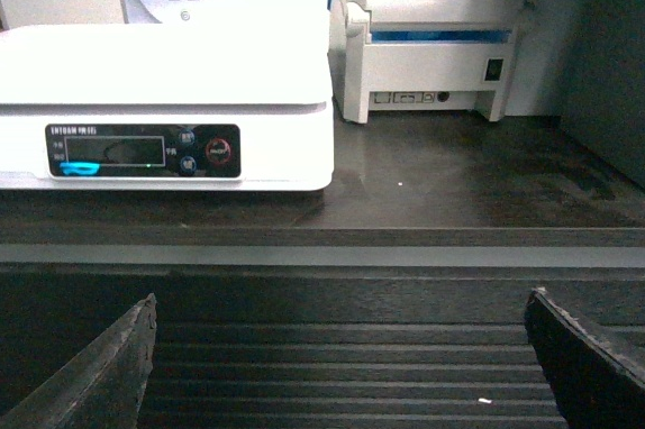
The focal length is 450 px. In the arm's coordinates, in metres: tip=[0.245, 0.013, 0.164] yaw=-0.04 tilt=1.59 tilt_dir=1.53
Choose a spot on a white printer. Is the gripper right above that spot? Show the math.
White printer: at (432, 32)
Where the gripper would land: below the image
Gap right in the image ≈ 0.121 m
Gap up in the image ≈ 0.399 m
Image right, in the arm's axes = (cos(yaw), sin(yaw)) = (cos(-0.04), sin(-0.04)) = (0.999, -0.040)
Image up, in the arm's axes = (-sin(yaw), cos(yaw)) = (0.040, 0.999)
Move = gap right × image right + gap up × image up = 0.121 × (0.999, -0.040) + 0.399 × (0.040, 0.999) = (0.137, 0.394) m
New position = tip + move = (0.245, 0.013) + (0.137, 0.394) = (0.382, 0.407) m
Distance to move = √(0.137² + 0.394²) = 0.417 m
Lined up (within 0.02 m)? 0.417 ≥ 0.02, so no
